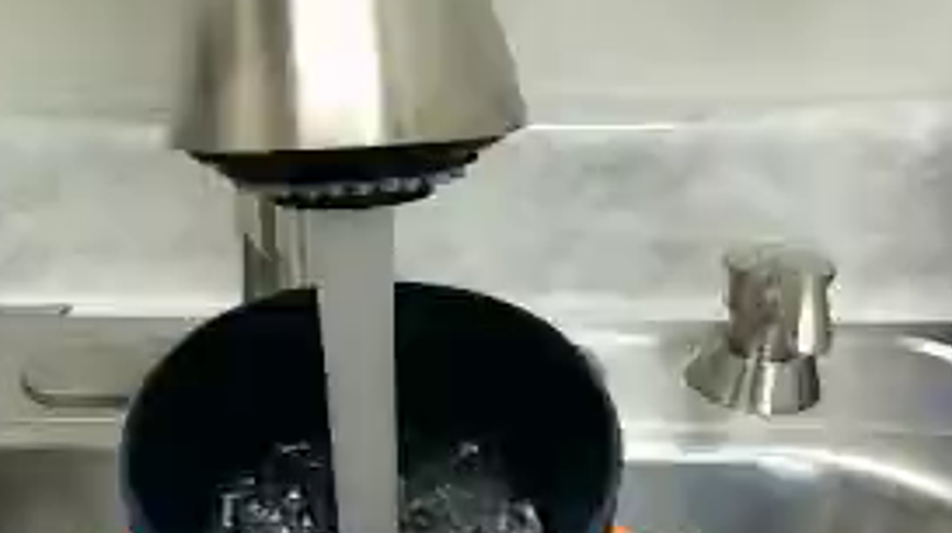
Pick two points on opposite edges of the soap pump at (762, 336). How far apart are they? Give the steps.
True size ~ 6.6 cm
Edge pixels: (745, 408), (783, 249)
Size in pixels = sqrt((783 - 745)**2 + (408 - 249)**2) = 163 px
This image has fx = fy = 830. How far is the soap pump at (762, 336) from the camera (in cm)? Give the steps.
Distance = focal length * true size / size in pixels = 830 * 6.6 / 163 = 33.6 cm
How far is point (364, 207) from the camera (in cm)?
11.7
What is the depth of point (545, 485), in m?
0.149
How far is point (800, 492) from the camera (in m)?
0.317
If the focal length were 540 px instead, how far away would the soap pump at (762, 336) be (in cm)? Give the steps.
Distance = focal length * true size / size in pixels = 540 * 6.6 / 163 = 21.9 cm
